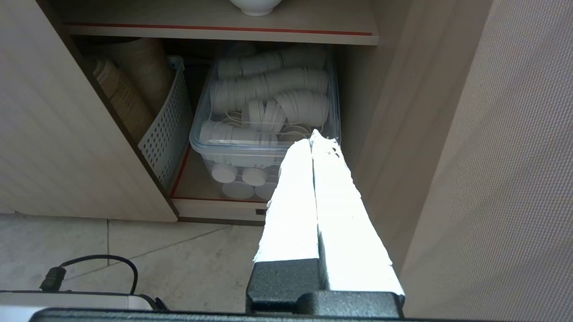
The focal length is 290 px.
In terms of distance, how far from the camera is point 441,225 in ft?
0.822

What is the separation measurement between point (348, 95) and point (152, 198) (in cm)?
47.3

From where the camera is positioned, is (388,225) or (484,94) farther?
(388,225)

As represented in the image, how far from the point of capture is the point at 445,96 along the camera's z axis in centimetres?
23.6

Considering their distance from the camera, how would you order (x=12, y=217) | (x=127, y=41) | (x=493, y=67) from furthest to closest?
1. (x=12, y=217)
2. (x=127, y=41)
3. (x=493, y=67)

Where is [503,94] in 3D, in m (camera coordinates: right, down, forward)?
(0.131, -0.042, 0.174)

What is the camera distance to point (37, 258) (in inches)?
28.00

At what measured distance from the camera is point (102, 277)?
0.686 m

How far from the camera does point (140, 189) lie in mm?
600

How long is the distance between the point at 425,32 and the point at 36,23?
0.410 m

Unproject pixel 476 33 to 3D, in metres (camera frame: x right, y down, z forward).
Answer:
(0.128, -0.088, 0.194)

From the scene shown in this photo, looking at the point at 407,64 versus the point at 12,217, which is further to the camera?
the point at 12,217

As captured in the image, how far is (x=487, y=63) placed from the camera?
0.609ft

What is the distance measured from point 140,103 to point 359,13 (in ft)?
1.546

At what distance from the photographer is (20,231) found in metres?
0.752

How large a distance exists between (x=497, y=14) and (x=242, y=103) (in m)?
0.538

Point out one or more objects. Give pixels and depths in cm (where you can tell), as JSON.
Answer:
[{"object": "clear plastic bin", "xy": [263, 147]}, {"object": "perforated basket", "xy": [167, 130], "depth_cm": 69.3}]

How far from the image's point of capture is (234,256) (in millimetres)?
723
